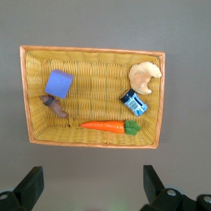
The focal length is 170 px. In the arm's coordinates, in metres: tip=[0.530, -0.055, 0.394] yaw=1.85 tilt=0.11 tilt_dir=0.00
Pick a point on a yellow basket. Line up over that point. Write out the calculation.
Yellow basket: at (91, 50)
Where the gripper would land: (104, 97)
Gap right in the picture ≈ -0.032 m
Gap up in the picture ≈ 0.138 m
Picture right, in the arm's axes = (cos(yaw), sin(yaw)) = (cos(1.85), sin(1.85)) = (-0.276, 0.961)
Picture up, in the arm's axes = (-sin(yaw), cos(yaw)) = (-0.961, -0.276)
Move = gap right × picture right + gap up × picture up = -0.032 × (-0.276, 0.961) + 0.138 × (-0.961, -0.276) = (-0.124, -0.069) m
New position = tip + move = (0.530, -0.055) + (-0.124, -0.069) = (0.406, -0.124) m
Distance to move = √((-0.124)² + (-0.069)²) = 0.142 m
Lined up already (within 0.02 m)? 0.142 ≥ 0.02, so no
